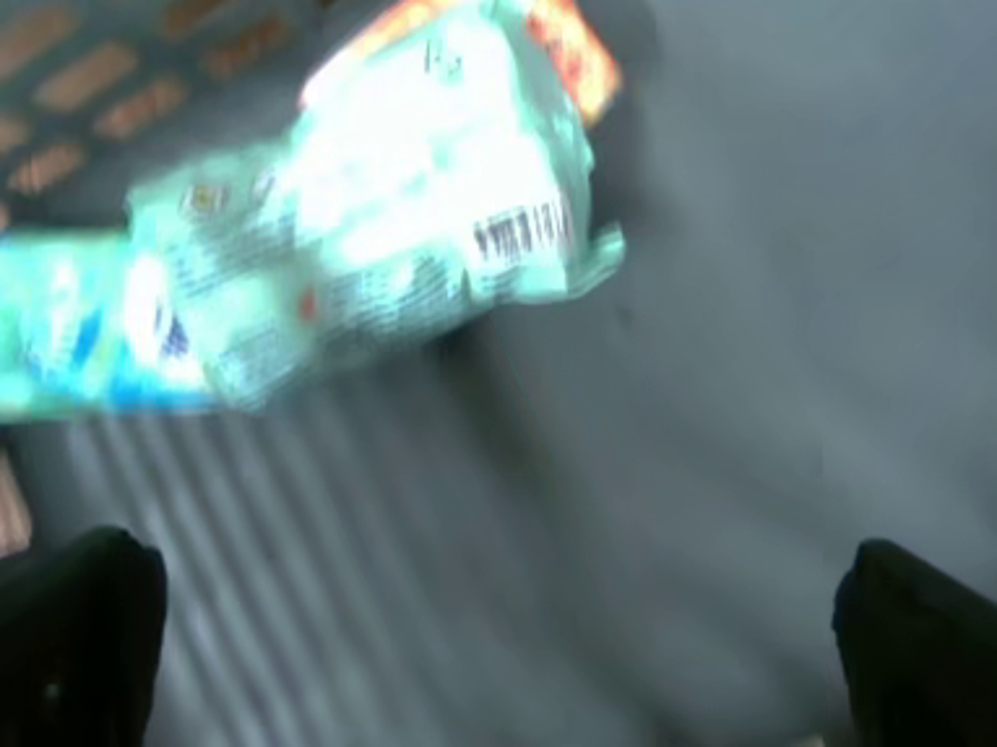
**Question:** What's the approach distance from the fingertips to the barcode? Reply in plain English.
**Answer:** It's 4.8 inches.

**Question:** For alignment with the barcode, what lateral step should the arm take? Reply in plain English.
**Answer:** I'd say 0.3 inches right.

